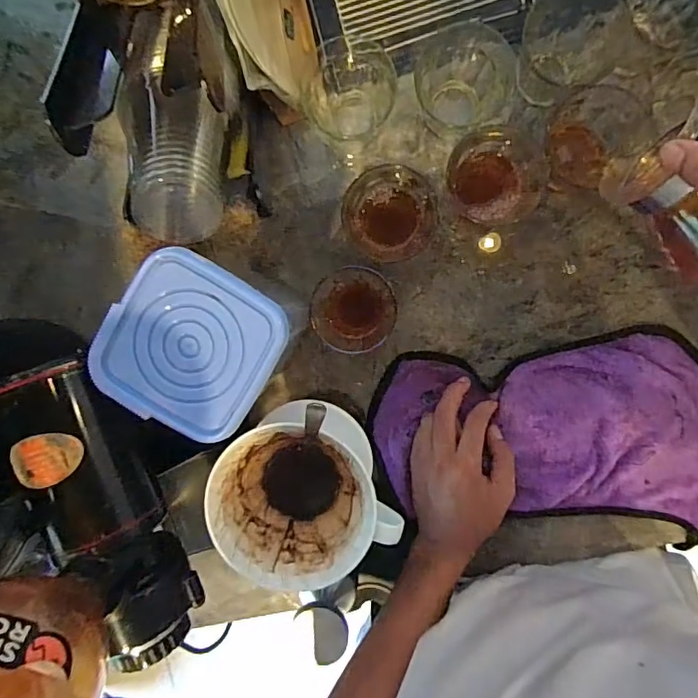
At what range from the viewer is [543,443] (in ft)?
1.635

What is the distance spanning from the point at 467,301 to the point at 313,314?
157 mm

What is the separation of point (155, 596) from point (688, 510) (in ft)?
1.564

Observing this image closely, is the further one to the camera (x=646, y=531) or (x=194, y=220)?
(x=646, y=531)

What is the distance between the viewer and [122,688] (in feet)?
5.043

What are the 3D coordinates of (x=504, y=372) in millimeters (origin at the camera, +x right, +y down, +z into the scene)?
(150, 20, 492)

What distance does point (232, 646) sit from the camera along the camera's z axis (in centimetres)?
162.4

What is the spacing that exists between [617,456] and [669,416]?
2.36 inches

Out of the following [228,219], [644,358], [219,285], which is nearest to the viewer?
[219,285]

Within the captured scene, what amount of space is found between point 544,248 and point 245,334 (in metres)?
0.309

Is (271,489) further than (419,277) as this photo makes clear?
Yes

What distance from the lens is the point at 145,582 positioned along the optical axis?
343mm

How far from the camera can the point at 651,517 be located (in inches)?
19.81

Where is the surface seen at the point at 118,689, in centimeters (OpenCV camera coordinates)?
(-67.9, 99.2, 153.2)

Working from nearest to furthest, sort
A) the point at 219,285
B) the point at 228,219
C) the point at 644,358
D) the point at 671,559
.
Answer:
the point at 219,285
the point at 228,219
the point at 644,358
the point at 671,559

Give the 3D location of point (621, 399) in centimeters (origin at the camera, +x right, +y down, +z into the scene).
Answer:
(25.7, 4.6, 48.5)

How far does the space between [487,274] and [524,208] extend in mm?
72

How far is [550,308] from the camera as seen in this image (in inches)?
19.04

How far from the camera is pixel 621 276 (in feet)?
1.560

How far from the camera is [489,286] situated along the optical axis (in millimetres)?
487

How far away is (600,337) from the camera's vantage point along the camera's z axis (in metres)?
0.484

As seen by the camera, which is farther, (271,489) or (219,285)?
(271,489)
